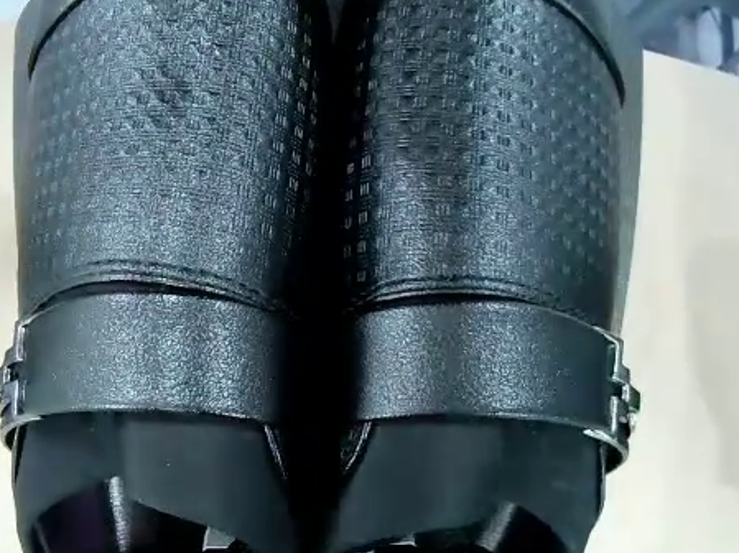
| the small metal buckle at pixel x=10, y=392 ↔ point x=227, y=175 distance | 6.0 centimetres |
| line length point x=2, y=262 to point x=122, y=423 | 23.2 centimetres |
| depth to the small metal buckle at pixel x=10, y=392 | 10.0 centimetres |
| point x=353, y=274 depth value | 11.4 centimetres |
